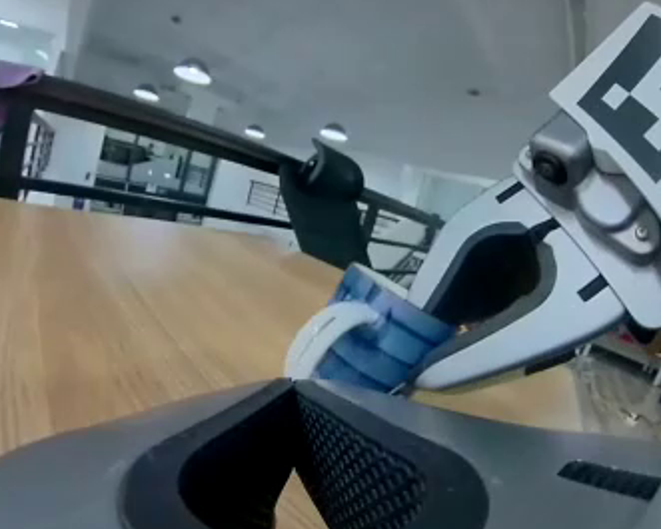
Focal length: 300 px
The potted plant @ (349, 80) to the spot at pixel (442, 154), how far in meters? No potted plant visible
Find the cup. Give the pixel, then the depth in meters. (362, 340), 0.16 m
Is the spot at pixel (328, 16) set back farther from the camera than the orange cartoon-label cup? Not in view
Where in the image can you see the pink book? Can't see any pink book
